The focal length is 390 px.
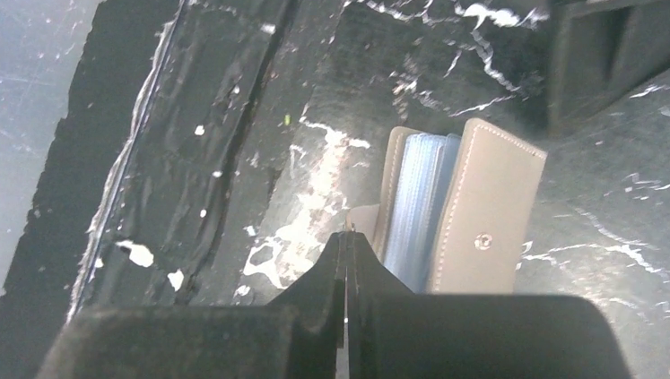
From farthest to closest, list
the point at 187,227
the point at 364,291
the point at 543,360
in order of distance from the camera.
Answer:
the point at 187,227 → the point at 364,291 → the point at 543,360

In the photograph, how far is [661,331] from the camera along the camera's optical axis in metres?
0.199

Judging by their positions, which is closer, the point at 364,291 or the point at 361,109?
the point at 364,291

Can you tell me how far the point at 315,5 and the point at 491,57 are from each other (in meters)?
0.109

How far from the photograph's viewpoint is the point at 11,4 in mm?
273

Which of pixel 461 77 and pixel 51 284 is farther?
pixel 51 284

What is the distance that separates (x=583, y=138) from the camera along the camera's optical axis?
207 millimetres

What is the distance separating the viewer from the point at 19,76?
272 mm

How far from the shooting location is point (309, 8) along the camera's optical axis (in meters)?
0.237

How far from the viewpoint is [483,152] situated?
0.150m

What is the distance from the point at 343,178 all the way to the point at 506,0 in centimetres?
13.7

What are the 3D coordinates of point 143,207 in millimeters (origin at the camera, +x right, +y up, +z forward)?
(-125, -12, 259)

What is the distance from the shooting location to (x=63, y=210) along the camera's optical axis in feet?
0.871

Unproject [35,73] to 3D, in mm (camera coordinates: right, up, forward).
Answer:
(-202, 78, 270)

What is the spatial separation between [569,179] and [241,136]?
195 mm

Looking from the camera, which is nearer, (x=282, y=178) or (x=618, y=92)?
(x=618, y=92)

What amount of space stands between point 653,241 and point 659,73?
10.1 centimetres

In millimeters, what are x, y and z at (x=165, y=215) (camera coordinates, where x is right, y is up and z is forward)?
(-110, -17, 257)

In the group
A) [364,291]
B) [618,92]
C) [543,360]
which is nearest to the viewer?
[543,360]

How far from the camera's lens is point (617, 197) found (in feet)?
0.667

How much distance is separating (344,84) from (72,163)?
189 mm

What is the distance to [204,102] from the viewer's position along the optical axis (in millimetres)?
251

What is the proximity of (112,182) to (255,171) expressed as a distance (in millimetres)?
95
